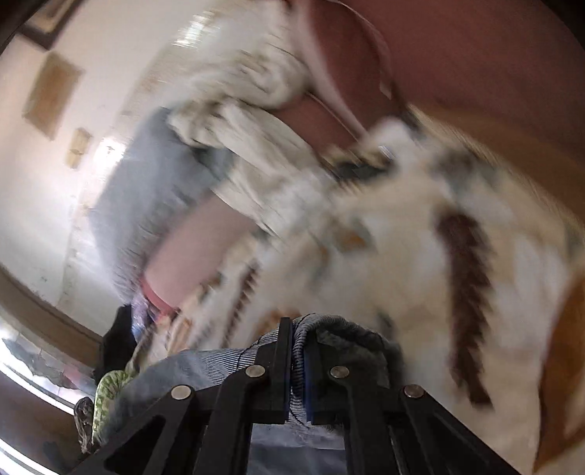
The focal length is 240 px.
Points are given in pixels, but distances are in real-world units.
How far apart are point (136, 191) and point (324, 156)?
1.642ft

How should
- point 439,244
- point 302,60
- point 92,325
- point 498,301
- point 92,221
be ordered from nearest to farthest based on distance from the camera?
point 498,301 → point 439,244 → point 302,60 → point 92,221 → point 92,325

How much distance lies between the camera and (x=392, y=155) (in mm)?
332

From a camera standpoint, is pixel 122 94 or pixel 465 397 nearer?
pixel 465 397

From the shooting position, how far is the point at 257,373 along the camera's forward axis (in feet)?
0.23

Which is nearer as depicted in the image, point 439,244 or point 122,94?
point 439,244

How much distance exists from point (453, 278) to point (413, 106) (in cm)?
32.3

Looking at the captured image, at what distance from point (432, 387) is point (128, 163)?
2.743 feet

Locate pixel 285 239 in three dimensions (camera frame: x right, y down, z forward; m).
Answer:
(-0.013, 0.004, 0.451)

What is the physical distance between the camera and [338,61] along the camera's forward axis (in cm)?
39.4

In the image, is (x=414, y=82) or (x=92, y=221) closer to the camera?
(x=414, y=82)

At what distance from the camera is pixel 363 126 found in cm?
48.2

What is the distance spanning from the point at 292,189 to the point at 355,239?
0.17 m

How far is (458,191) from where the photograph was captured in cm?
21.4

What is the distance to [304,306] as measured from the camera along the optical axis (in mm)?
315

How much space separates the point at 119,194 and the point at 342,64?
2.325ft

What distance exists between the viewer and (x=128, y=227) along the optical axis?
570 millimetres

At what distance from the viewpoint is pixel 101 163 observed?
2.202 ft

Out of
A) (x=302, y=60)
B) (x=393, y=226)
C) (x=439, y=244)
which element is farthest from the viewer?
(x=302, y=60)

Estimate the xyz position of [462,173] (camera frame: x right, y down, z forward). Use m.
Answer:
(0.193, -0.078, 0.218)

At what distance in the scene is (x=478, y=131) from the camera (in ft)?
0.72

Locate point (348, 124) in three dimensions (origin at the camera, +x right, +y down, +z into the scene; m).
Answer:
(0.128, -0.264, 0.501)

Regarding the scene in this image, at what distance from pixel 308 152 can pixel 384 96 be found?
0.22 meters
